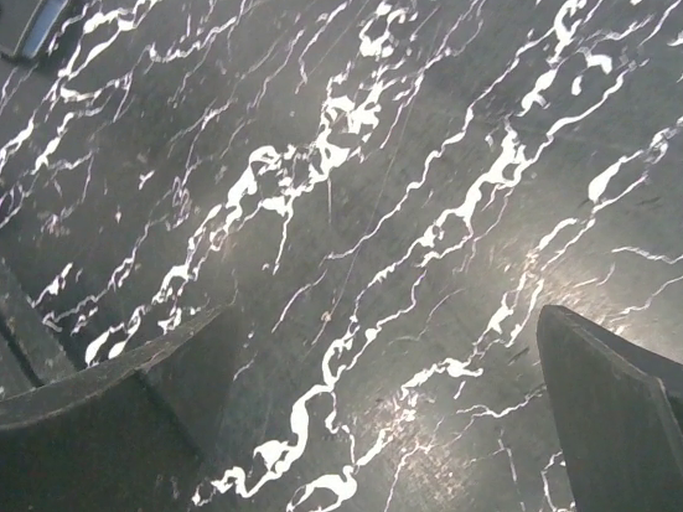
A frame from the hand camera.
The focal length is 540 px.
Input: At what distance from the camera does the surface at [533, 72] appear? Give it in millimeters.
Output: Maybe 330 mm.
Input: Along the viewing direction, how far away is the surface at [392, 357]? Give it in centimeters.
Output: The depth is 32.9 cm.
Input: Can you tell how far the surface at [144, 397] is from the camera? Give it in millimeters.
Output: It's roughly 96 mm from the lens.
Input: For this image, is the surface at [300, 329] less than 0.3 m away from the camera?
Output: No.
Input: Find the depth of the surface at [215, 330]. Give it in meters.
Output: It's roughly 0.134 m from the lens.
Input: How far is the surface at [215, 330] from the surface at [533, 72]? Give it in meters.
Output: Somewhere around 0.283 m.
